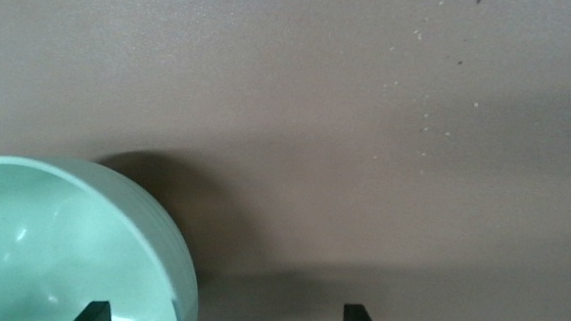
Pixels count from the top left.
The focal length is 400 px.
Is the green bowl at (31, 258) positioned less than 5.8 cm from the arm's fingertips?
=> no
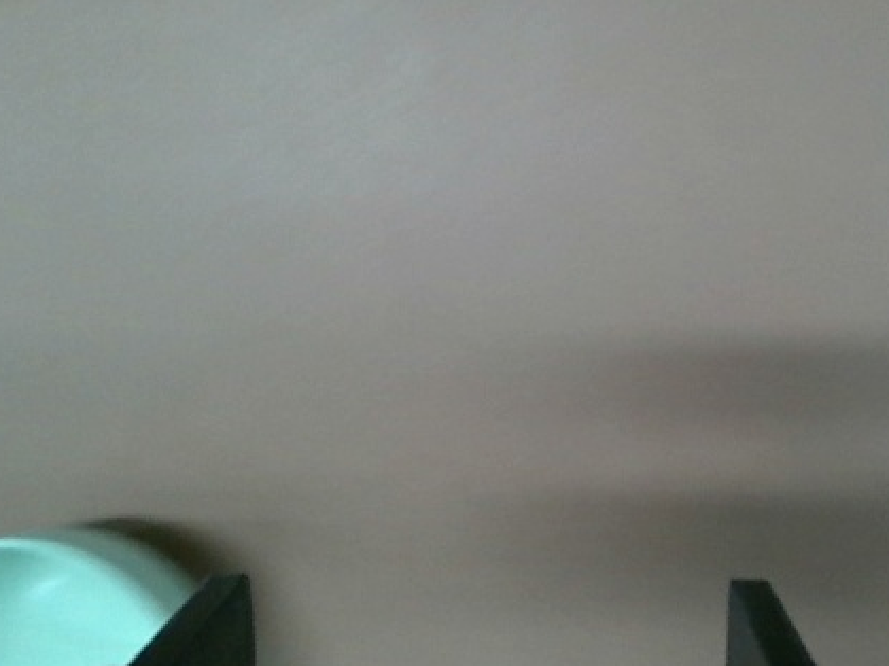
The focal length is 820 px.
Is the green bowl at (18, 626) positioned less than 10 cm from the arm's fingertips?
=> no
